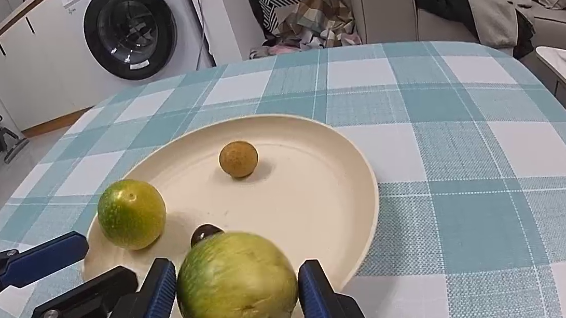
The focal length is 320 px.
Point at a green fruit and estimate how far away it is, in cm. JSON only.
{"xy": [237, 282], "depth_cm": 10.2}
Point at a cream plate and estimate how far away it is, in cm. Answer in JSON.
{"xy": [309, 196], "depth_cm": 21.0}
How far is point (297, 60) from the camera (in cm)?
39.7
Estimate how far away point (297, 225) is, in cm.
19.6
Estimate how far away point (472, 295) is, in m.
0.125
